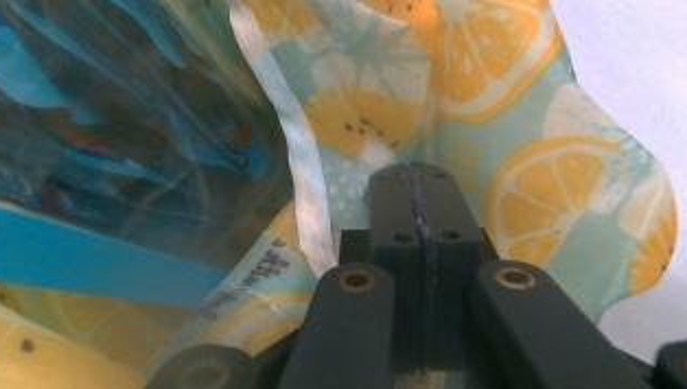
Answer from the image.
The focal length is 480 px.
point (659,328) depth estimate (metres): 0.107
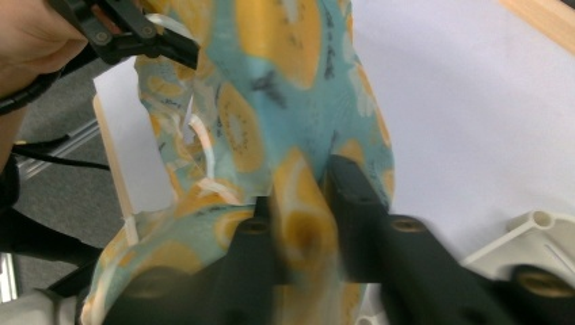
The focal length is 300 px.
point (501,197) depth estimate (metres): 0.274
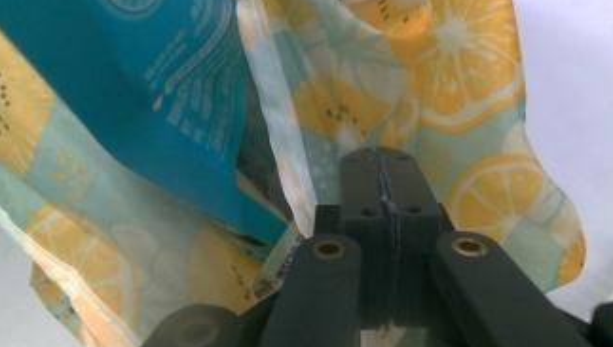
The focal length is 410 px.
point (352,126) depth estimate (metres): 0.123
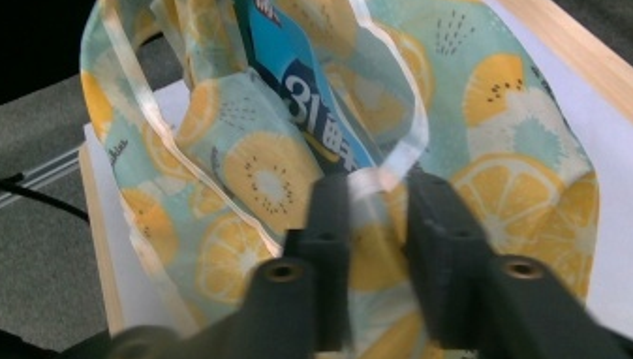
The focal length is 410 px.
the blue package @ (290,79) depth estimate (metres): 0.175
